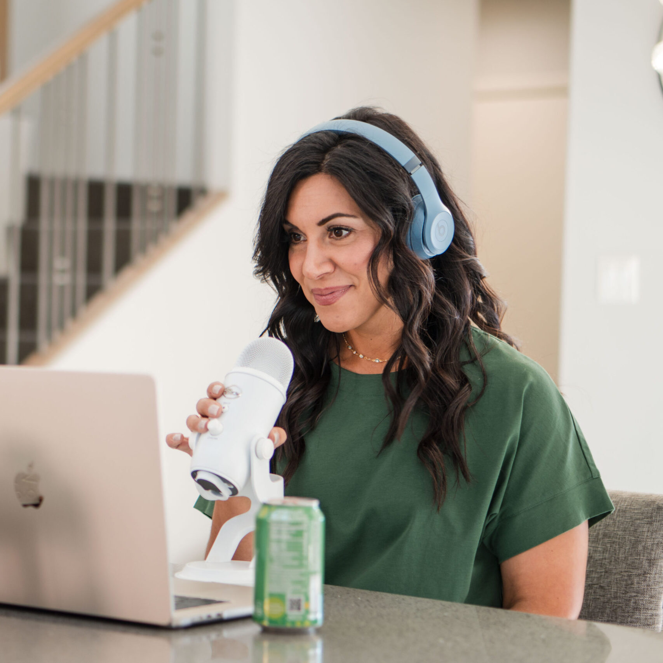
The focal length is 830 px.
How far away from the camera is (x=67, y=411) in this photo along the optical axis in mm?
833

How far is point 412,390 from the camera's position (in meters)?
1.39

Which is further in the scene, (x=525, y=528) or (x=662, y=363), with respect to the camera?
(x=662, y=363)

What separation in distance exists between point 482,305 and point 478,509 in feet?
1.42

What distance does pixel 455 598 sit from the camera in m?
1.26

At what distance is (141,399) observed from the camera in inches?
31.1

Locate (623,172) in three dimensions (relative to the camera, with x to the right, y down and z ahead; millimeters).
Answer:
(884, -481, 2502)

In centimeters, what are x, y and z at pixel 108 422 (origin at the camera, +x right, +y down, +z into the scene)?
(-22, 9, 81)

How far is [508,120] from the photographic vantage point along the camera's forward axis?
4.47 metres

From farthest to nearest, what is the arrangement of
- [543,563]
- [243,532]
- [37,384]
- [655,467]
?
[655,467], [543,563], [243,532], [37,384]

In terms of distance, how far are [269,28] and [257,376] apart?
9.88ft

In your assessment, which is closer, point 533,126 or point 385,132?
point 385,132

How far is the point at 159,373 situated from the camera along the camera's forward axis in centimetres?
333

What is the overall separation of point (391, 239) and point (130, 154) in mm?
4194

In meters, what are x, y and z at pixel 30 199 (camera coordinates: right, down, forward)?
(-1.67, -0.73, 4.60)

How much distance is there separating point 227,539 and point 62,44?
2.84 metres

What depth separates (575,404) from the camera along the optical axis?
99.8 inches

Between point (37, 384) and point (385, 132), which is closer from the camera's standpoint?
point (37, 384)

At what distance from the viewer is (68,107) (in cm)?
378

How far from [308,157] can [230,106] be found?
2228 millimetres

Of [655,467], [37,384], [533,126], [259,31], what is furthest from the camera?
[533,126]

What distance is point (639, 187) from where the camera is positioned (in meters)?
2.48

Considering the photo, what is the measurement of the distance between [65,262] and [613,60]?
8.35ft
